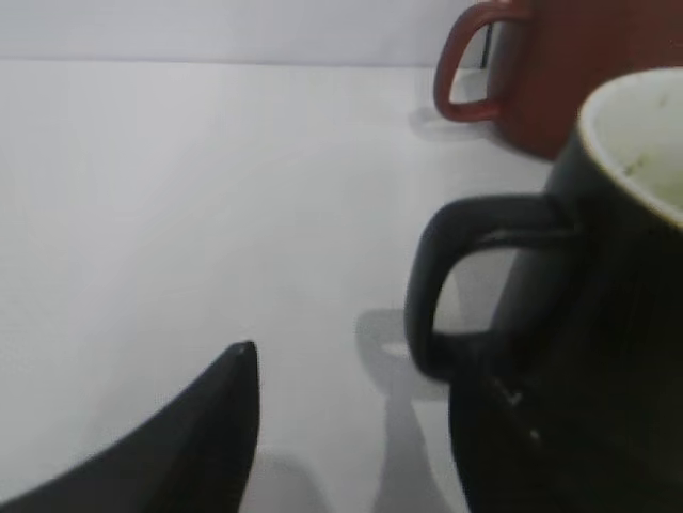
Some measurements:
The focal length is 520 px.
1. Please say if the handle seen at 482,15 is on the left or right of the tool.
right
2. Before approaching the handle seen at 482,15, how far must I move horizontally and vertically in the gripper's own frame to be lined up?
right by 59 millimeters, then up by 84 millimeters
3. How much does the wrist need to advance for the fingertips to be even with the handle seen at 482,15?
157 millimeters
